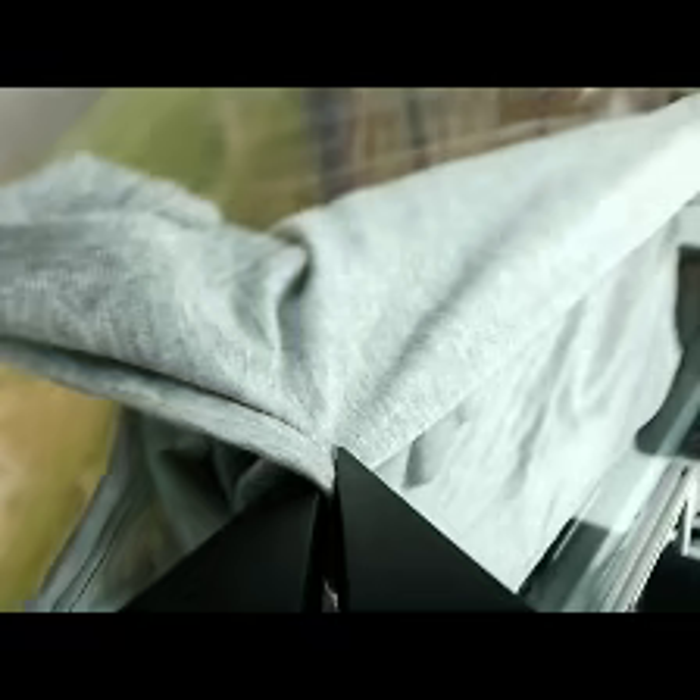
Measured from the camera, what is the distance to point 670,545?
790mm

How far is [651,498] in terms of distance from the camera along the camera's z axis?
29.52 inches

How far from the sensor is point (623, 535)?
0.691 meters

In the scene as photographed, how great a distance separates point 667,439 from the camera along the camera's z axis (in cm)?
75.1

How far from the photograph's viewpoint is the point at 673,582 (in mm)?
727

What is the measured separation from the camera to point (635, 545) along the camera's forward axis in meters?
0.739

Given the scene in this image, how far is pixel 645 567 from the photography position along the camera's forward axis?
0.732m

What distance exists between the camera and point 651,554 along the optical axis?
745mm

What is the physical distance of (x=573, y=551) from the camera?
1.979 feet
